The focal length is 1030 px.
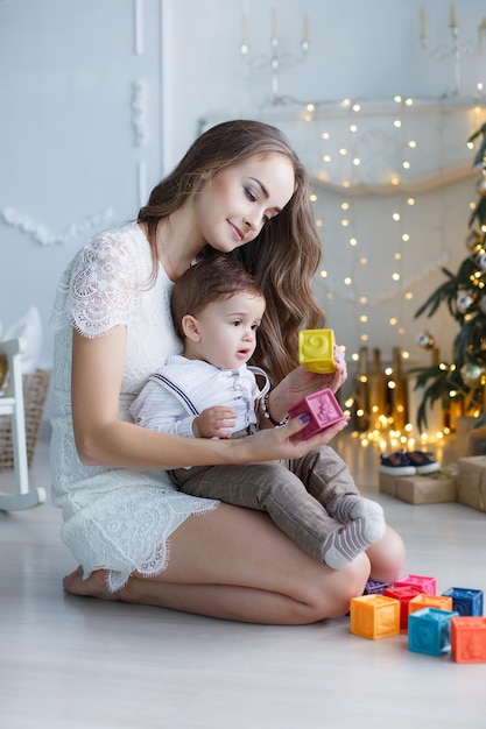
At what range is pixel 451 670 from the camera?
179 cm

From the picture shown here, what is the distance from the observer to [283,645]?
1.91 m

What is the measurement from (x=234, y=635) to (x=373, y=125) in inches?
123

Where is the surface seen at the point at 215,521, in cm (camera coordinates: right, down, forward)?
(-5, 30, 201)

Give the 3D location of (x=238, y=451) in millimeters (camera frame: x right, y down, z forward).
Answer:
(-9, 162, 1926)

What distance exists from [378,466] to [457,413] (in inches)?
31.4

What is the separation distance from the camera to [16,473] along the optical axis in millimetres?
3178

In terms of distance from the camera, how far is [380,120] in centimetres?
457

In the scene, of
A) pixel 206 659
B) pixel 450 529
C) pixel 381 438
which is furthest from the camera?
pixel 381 438

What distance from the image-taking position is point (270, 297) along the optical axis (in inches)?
90.6

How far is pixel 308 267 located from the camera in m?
2.29

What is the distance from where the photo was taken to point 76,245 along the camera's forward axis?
4609 millimetres

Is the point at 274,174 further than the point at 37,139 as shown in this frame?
No

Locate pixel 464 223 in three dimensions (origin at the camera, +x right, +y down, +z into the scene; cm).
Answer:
(100, -64, 465)

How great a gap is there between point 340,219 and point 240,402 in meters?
2.75

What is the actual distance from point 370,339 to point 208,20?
1681 millimetres

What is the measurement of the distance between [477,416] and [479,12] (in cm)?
194

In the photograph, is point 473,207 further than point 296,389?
Yes

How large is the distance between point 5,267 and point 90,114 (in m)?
0.79

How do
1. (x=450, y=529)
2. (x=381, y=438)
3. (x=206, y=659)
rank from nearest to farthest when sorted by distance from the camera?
(x=206, y=659) → (x=450, y=529) → (x=381, y=438)

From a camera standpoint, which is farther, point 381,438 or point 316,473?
point 381,438

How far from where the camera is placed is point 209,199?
208 cm

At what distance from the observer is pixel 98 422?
6.45ft
